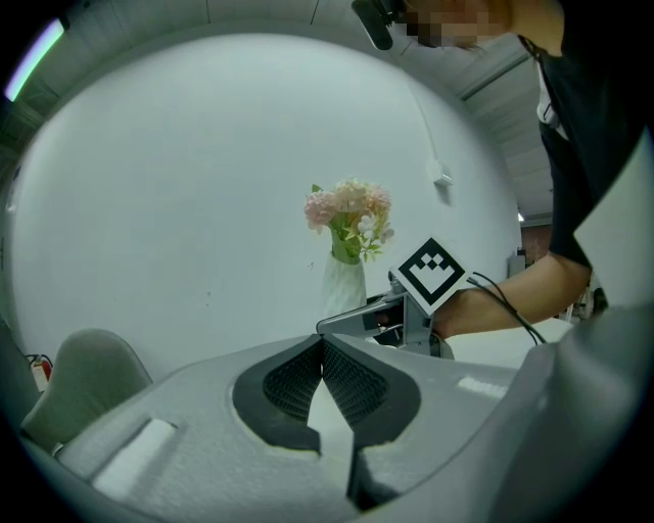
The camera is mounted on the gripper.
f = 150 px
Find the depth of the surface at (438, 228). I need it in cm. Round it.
That's 50 cm.
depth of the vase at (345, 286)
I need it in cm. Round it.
The depth is 20 cm.
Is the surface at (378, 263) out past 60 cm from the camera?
Nope.
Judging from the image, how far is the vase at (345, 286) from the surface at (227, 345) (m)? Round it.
Roughly 0.33 m.
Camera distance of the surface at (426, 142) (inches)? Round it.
Maybe 20 in.
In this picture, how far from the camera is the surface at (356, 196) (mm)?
Maybe 165 mm.
